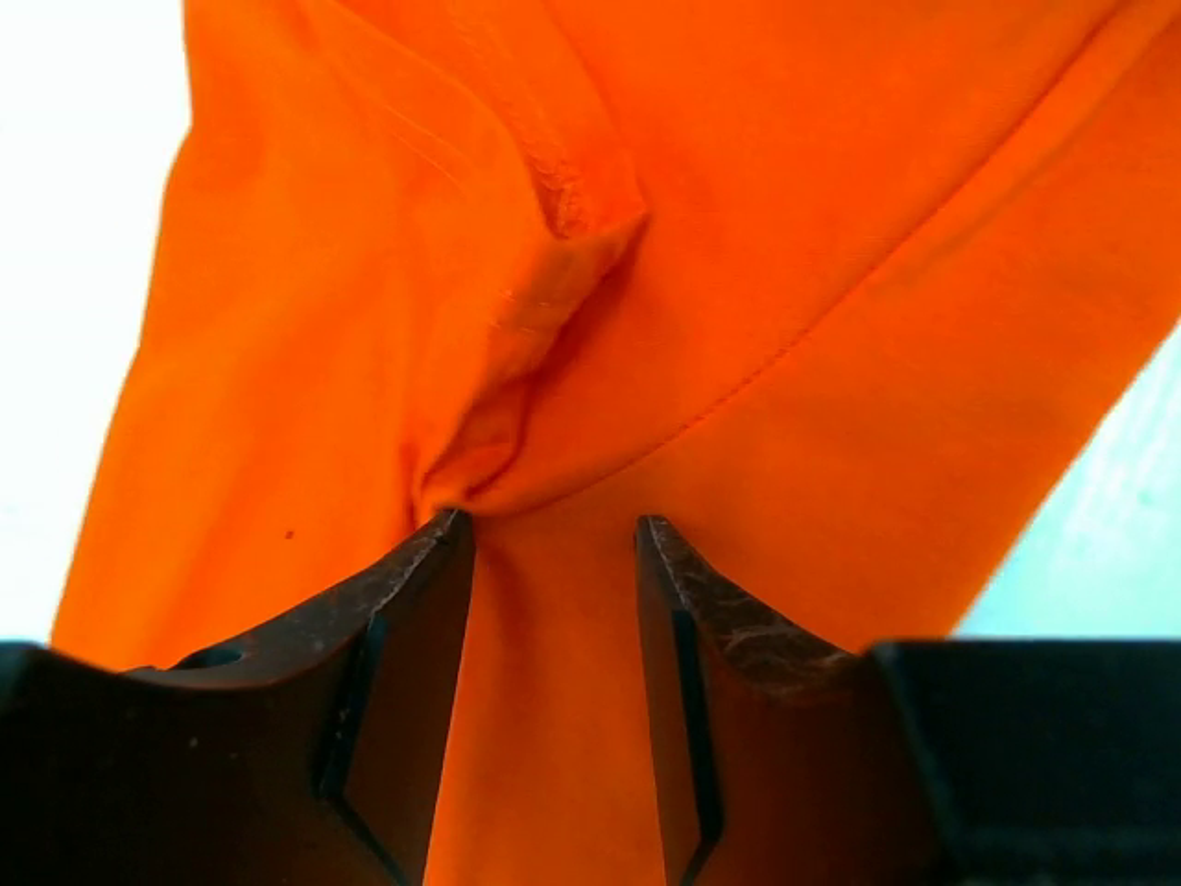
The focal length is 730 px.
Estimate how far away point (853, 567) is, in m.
0.143
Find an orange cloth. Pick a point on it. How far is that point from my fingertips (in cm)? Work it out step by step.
Where the fingertips would meet: at (550, 531), depth: about 14.9 cm
Orange cloth: at (798, 277), depth: about 13.6 cm
Ahead = object depth - fingertip depth = 13.6 - 14.9 = -1.3 cm
Right of the fingertips: about 4.7 cm
Down from the fingertips: about -4.9 cm
Distance = sqrt(ahead^2 + right^2 + down^2) = sqrt((-1.3)^2 + 4.7^2 + (-4.9)^2) = 6.9 cm
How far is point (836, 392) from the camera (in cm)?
13.6
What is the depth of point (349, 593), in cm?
10.0
